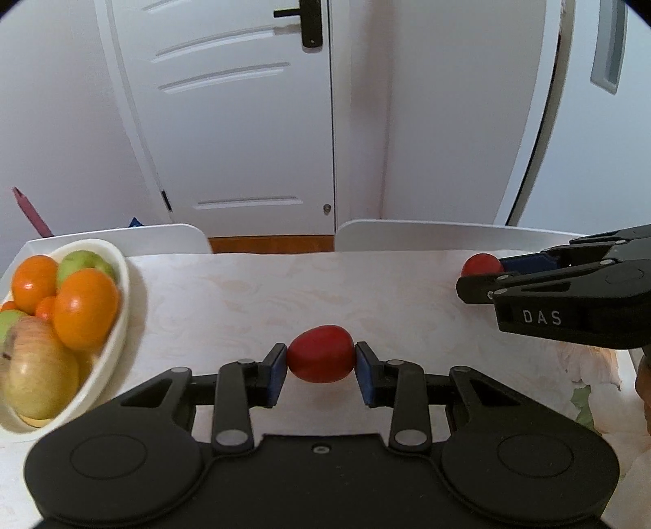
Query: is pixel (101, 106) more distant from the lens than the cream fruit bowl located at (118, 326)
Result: Yes
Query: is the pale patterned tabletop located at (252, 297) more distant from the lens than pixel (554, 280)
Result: Yes
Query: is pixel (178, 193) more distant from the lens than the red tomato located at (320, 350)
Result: Yes
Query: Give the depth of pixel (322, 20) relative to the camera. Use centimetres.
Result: 68.0cm
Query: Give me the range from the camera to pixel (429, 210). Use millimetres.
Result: 563mm
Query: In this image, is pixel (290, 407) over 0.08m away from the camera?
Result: Yes
